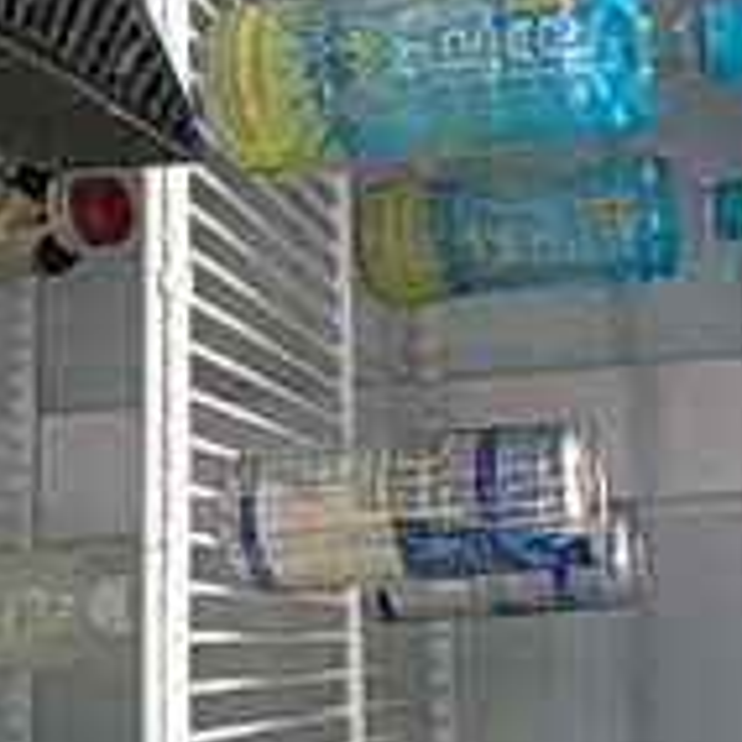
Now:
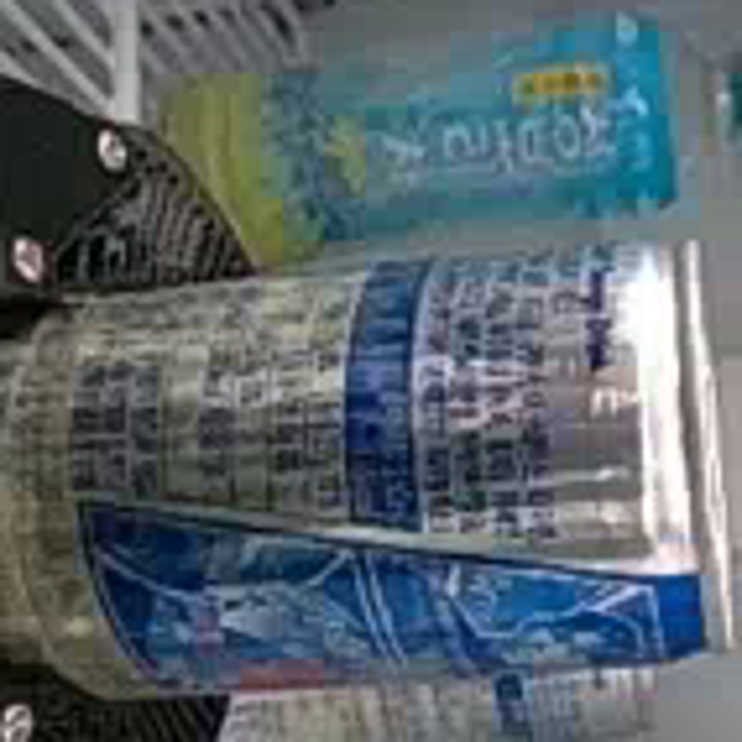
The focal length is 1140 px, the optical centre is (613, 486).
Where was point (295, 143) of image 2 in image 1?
[440, 237]
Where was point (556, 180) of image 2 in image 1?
[601, 265]
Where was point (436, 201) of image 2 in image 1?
[524, 275]
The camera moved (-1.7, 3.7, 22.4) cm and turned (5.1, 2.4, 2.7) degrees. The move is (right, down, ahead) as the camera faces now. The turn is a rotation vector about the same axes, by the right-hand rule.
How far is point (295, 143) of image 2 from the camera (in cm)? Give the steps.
In image 1: (440, 237)
Lens distortion: small
Corrected for the turn = (440, 237) rotated by (-5.1, -2.4, -2.7) degrees = (385, 350)
Shift in y = 350 − 143 = 207 px
Pixels from centre = 350 − 486 = -136 px
Depth = (focal length × move down − pixels from centre × move ahead) ÷ shift = (1140 × 3.7 − (-136) × 22.4) ÷ 207 = (4218 − (-3046.4)) ÷ 207 = 7264.4 ÷ 207 = 35.1 cm
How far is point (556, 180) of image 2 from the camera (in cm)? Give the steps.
In image 1: (601, 265)
Lens distortion: small
Corrected for the turn = (601, 265) rotated by (-5.1, -2.4, -2.7) degrees = (546, 370)
Shift in y = 370 − 180 = 190 px
Pixels from centre = 370 − 486 = -116 px
Depth = (focal length × move down − pixels from centre × move ahead) ÷ shift = (1140 × 3.7 − (-116) × 22.4) ÷ 190 = (4218 − (-2598.4)) ÷ 190 = 6816.4 ÷ 190 = 35.9 cm
